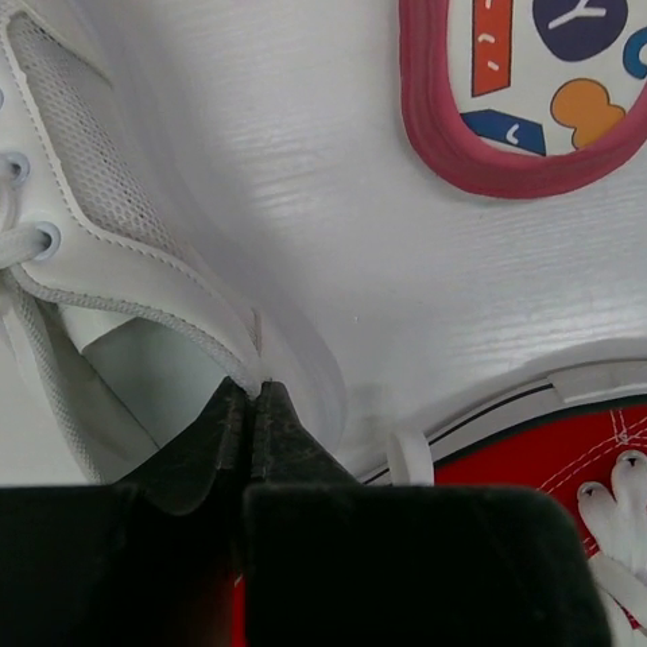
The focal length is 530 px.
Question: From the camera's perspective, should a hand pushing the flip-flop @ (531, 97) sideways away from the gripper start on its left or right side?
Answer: left

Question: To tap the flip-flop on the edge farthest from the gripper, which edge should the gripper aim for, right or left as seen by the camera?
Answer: right

